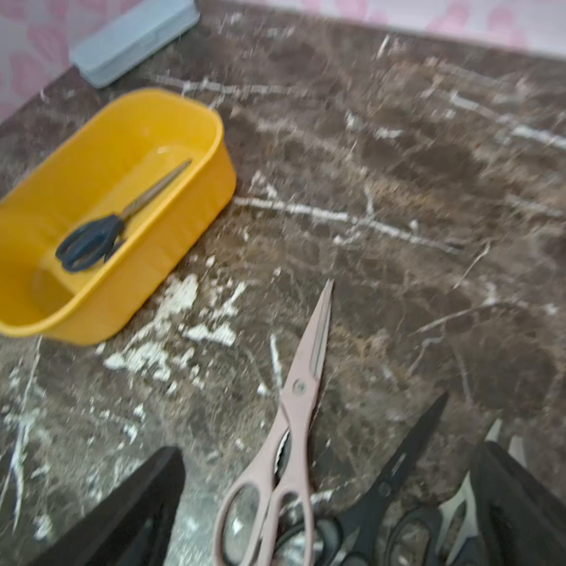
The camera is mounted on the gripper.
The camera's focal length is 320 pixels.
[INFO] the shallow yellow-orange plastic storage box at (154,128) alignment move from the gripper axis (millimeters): 202 left, 74 up
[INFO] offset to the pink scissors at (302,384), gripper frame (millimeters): 17 left, 83 down, 120 forward
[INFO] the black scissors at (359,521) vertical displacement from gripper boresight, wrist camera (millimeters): 131 down
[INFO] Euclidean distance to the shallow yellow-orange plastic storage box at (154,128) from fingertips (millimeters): 407
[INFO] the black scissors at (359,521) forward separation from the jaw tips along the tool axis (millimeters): 56
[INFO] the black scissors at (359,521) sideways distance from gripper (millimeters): 22 right
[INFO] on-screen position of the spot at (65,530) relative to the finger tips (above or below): below
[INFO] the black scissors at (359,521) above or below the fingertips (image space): below
